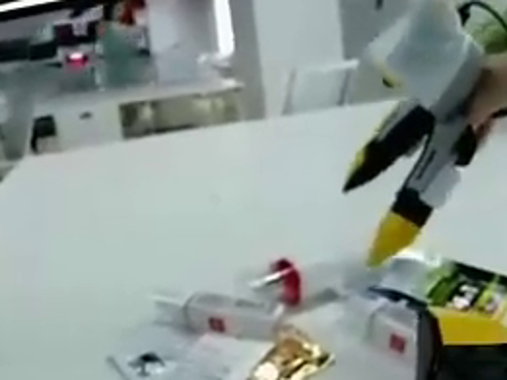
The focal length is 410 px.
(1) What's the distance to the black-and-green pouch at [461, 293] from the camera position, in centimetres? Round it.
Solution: 34cm
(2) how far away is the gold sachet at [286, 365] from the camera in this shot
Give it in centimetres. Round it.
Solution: 30cm
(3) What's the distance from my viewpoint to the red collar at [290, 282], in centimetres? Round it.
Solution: 37cm
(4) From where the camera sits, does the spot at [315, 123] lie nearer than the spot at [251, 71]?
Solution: Yes
